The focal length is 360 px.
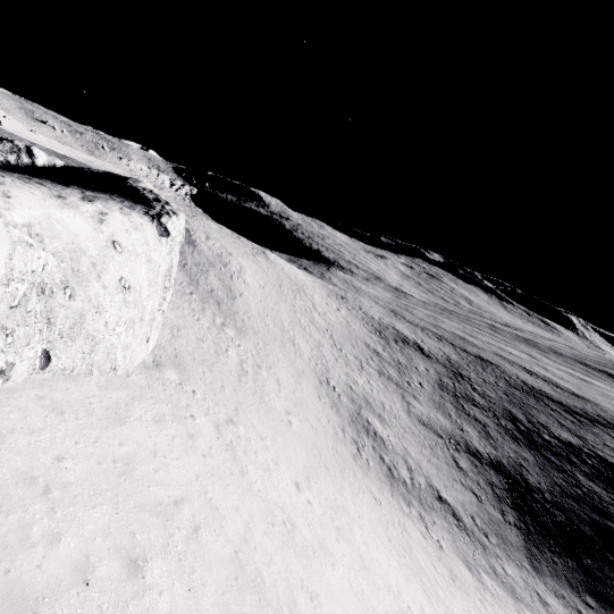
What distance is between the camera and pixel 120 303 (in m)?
14.3

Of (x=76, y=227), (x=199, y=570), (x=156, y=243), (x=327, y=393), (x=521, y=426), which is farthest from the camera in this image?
(x=521, y=426)

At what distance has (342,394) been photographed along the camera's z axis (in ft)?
126

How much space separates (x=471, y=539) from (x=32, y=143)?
78603 millimetres

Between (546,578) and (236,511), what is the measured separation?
33937 millimetres

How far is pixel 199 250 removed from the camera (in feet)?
135

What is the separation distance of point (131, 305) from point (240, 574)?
10.8m

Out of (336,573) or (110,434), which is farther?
(336,573)

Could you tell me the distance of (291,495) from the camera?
17.2 m

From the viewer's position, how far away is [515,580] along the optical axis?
2854 cm

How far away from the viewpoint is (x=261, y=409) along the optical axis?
24814 mm

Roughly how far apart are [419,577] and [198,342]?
2024 centimetres

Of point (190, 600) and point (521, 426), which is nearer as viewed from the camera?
point (190, 600)

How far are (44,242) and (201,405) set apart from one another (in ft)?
34.2

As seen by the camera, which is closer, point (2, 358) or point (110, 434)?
point (2, 358)

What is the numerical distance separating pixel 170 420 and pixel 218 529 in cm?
553

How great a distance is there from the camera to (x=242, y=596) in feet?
28.4

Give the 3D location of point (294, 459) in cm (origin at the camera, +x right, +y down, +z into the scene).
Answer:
(-77, 946, 2201)

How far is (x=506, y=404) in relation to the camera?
61444 millimetres

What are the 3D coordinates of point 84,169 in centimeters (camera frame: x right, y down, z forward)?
(-1250, -763, 2066)

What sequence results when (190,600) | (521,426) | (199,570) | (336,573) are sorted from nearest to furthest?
(190,600)
(199,570)
(336,573)
(521,426)

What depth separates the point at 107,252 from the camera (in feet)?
45.8

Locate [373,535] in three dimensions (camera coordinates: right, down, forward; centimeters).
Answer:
(402, 1378, 2125)
